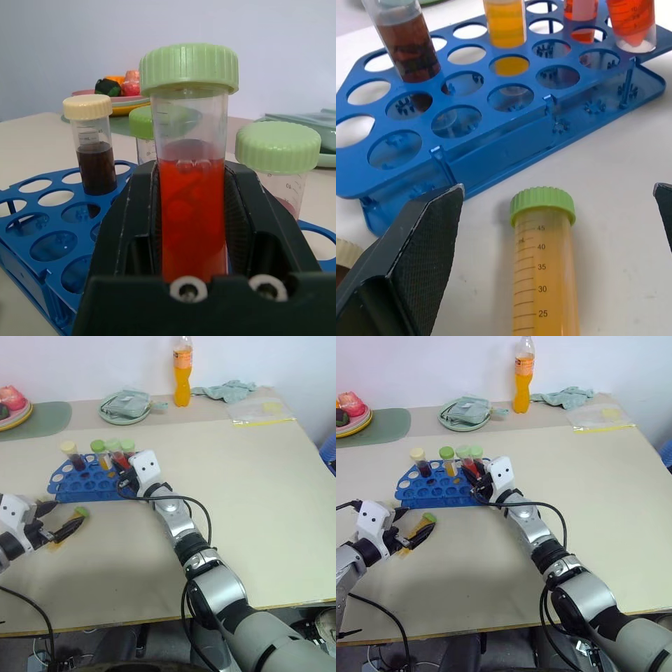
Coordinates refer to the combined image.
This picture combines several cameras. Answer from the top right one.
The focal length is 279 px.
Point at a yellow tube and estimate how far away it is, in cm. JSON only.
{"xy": [544, 276], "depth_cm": 11.8}
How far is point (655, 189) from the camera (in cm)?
10.2
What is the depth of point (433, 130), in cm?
15.9
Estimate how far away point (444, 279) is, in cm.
7.9
